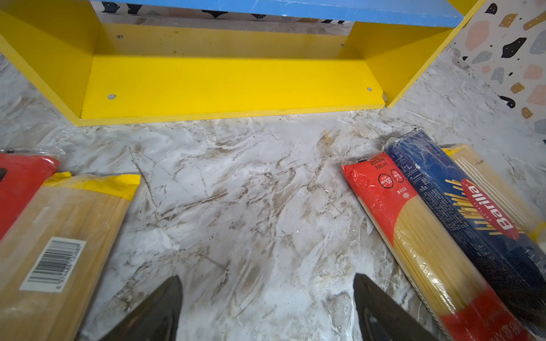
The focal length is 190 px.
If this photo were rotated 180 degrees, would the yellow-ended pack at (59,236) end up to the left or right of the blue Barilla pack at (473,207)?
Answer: right
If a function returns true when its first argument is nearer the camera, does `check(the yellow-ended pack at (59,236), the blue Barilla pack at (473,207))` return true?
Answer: yes
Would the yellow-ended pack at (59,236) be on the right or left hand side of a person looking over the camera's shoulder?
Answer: left
